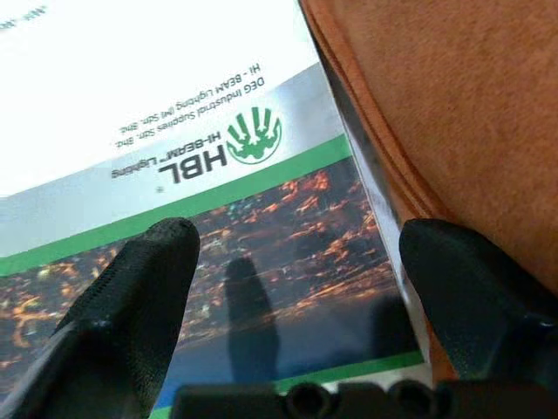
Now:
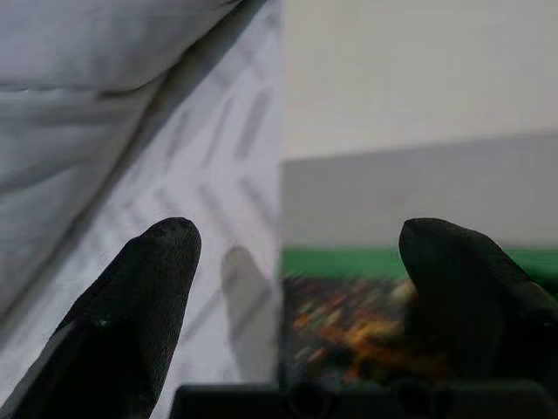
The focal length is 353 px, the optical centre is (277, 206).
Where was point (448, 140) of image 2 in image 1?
[27, 190]
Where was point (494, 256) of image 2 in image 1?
on the gripper
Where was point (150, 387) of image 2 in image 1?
on the gripper
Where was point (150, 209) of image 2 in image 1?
out of view
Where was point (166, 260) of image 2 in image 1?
on the gripper
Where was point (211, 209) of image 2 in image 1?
out of view
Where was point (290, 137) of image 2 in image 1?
out of view
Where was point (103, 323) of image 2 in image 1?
on the gripper
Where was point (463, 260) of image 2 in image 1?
on the gripper
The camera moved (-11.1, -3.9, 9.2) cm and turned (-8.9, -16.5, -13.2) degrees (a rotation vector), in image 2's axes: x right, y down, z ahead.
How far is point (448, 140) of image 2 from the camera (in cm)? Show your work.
Same point in image 1: (27, 190)
Lens distortion: small
Without the rotation = (27, 190) rotated by (8.9, 16.5, 13.2) degrees = (166, 100)
Disparity in x = 166 - 448 = -282 px
Pixels from centre = 166 - 277 = -111 px
Depth = (focal length · move right - pixels from centre · move ahead) / disparity = (353 · (-11.1) - (-111) · 9.2) / (-282) = (-3918.3 - (-1021.2)) / (-282) = -2897.1 / (-282) = 10.3 cm
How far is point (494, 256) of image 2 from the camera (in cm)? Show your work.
Same point in image 1: it moves with the camera, so can't triangulate
Depth ≈ 7.1 cm
